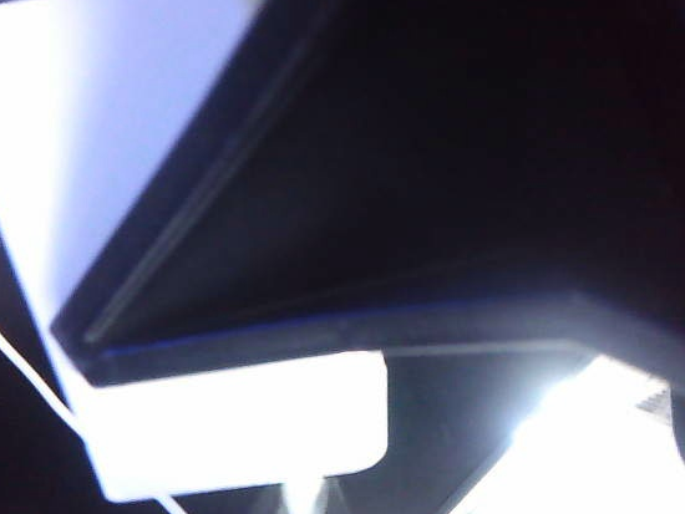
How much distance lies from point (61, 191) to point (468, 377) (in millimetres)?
317

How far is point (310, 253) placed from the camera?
2.61 inches

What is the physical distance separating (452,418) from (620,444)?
2.279 metres

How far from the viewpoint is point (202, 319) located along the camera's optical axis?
0.238 ft

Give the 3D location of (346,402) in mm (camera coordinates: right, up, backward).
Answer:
(1, -21, -83)

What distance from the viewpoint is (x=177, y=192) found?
6.8 centimetres

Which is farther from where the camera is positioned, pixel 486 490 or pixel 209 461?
pixel 486 490

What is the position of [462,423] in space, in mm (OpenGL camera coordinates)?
(75, -105, -353)

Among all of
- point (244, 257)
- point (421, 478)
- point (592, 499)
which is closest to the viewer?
point (244, 257)

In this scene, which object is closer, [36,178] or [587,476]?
[36,178]

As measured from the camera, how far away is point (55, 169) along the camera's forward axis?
0.238 feet

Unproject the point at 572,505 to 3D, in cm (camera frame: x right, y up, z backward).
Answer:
(92.0, -99.7, -224.4)

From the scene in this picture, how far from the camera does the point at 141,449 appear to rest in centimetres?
8.7

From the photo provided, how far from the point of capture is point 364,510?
0.348m

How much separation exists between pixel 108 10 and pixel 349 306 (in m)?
0.043

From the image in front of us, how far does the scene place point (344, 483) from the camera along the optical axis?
0.348 m

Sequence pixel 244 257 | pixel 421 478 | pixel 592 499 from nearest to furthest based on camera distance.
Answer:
pixel 244 257, pixel 421 478, pixel 592 499

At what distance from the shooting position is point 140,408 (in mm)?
84

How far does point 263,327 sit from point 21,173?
37mm

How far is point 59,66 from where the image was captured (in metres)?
0.069

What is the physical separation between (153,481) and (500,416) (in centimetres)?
30.2
